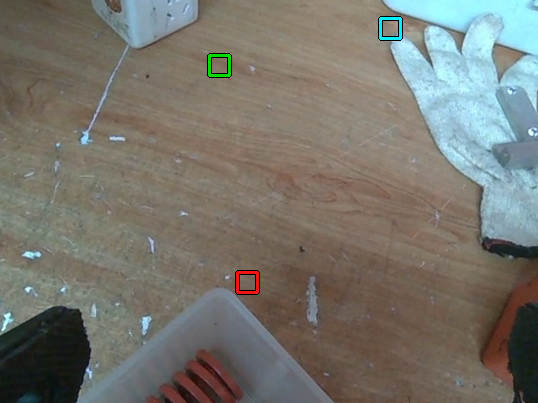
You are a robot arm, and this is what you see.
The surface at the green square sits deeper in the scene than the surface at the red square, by 7.0 cm.
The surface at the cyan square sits 37.5 cm from the camera.
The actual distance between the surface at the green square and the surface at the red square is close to 16.3 cm.
